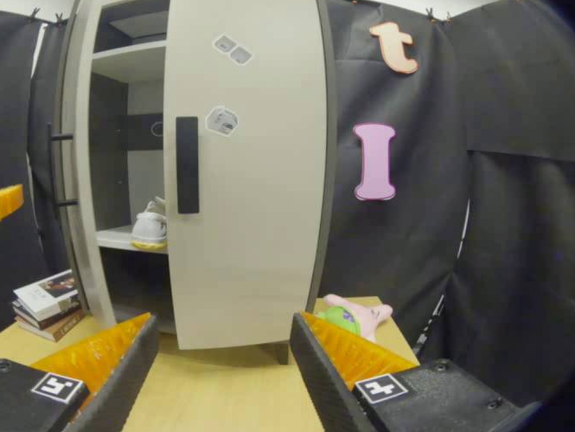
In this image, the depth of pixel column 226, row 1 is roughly 31.4 cm.
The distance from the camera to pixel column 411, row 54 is 85.2 cm.
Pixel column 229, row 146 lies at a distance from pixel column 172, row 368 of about 56.4 cm.
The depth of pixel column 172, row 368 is 51.6 cm.
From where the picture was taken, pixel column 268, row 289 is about 47.5 cm away.
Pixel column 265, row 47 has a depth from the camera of 35.6 cm.
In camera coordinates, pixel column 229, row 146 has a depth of 38.9 cm.
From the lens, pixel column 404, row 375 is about 7.8 cm away.
